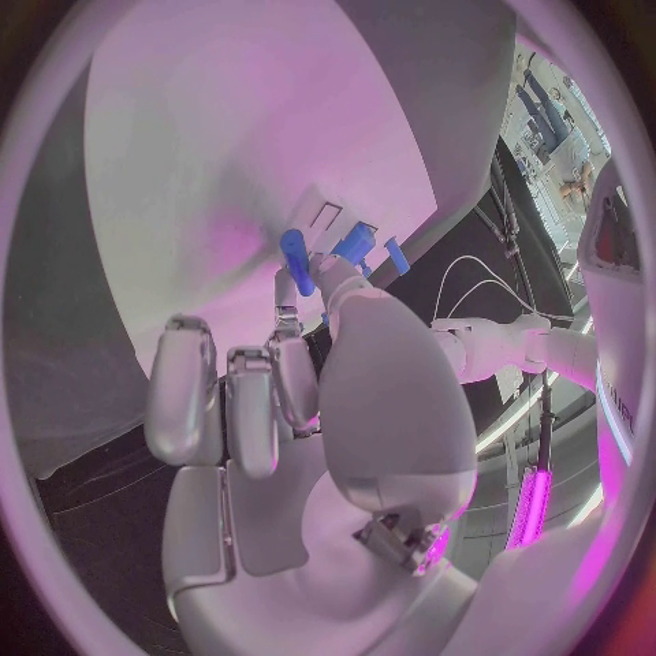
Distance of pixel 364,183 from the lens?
About 4.7 inches.
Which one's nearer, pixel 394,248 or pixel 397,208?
Pixel 397,208.
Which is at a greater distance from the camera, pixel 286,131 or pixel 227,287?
Pixel 227,287.
